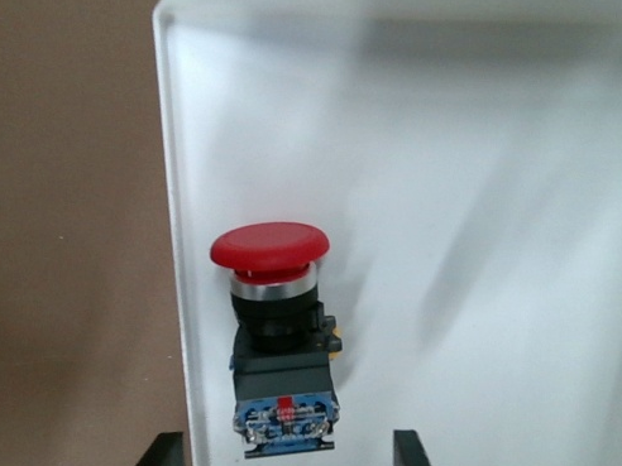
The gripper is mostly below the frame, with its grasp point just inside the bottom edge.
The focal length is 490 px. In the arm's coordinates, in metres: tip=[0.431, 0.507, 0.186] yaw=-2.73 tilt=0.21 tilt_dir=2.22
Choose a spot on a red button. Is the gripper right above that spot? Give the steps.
Red button: pixel (278, 335)
Going straight down, the gripper lands at: (288, 338)
Offset right in the picture ≈ -0.005 m
Offset up in the picture ≈ 0.002 m
Picture right, in the arm's axes = (cos(yaw), sin(yaw)) = (cos(-2.73), sin(-2.73)) = (-0.916, -0.400)
Picture up, in the arm's axes = (-sin(yaw), cos(yaw)) = (0.400, -0.916)
Move = offset right × picture right + offset up × picture up = -0.005 × (-0.916, -0.400) + 0.002 × (0.400, -0.916) = (0.005, 0.000) m
Target = tip + move = (0.431, 0.507) + (0.005, 0.000) = (0.436, 0.507) m
Distance to move = √(0.005² + 0.000²) = 0.005 m
Lined up (within 0.02 m)? 0.005 < 0.02, so yes
